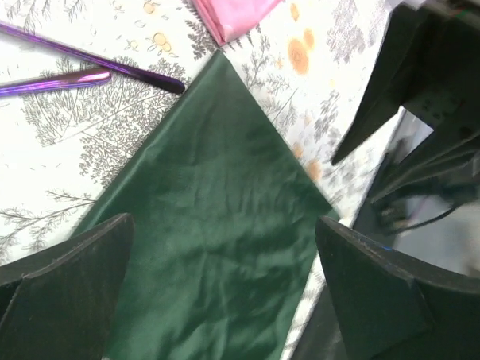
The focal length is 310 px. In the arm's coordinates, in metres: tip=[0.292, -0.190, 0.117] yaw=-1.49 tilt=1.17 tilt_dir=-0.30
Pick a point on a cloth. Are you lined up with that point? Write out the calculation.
Cloth: pixel (219, 197)
Spot straight below the gripper: (137, 224)
Gap right in the image: about 0.076 m
Gap up in the image: about 0.025 m
Image right, in the arm's axes = (cos(yaw), sin(yaw)) = (cos(-1.49), sin(-1.49)) = (0.081, -0.997)
Image up, in the arm's axes = (-sin(yaw), cos(yaw)) = (0.997, 0.081)
Move = gap right * image right + gap up * image up = 0.076 * (0.081, -0.997) + 0.025 * (0.997, 0.081) = (0.031, -0.074) m
Target = tip + move = (0.292, -0.190) + (0.031, -0.074) = (0.323, -0.264) m
Distance to move = sqrt(0.031^2 + (-0.074)^2) = 0.080 m
Lined up (within 0.02 m)? 0.080 >= 0.02, so no
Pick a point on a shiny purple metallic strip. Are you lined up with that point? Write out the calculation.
Shiny purple metallic strip: pixel (170, 84)
Spot straight below the gripper: (137, 224)
Gap right in the image: about 0.020 m
Gap up in the image: about 0.110 m
Image right, in the arm's axes = (cos(yaw), sin(yaw)) = (cos(-1.49), sin(-1.49)) = (0.081, -0.997)
Image up, in the arm's axes = (-sin(yaw), cos(yaw)) = (0.997, 0.081)
Move = gap right * image right + gap up * image up = 0.020 * (0.081, -0.997) + 0.110 * (0.997, 0.081) = (0.111, -0.011) m
Target = tip + move = (0.292, -0.190) + (0.111, -0.011) = (0.403, -0.201) m
Distance to move = sqrt(0.111^2 + (-0.011)^2) = 0.112 m
Lined up (within 0.02 m)? 0.112 >= 0.02, so no
